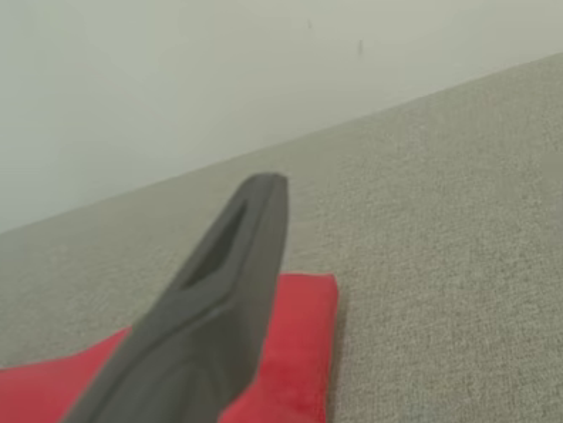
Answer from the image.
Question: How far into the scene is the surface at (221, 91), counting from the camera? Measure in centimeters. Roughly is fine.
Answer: It's about 67 cm away.

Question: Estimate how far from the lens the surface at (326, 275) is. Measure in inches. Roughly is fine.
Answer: The camera is 12 in from the surface at (326, 275).

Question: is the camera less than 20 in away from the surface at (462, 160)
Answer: yep

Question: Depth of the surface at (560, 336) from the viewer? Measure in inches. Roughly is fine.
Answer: The surface at (560, 336) sits about 9 in away.

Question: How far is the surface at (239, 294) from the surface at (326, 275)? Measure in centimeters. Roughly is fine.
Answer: Straight line: 22 cm.

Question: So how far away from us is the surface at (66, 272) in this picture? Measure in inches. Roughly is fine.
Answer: Depth: 17 in.

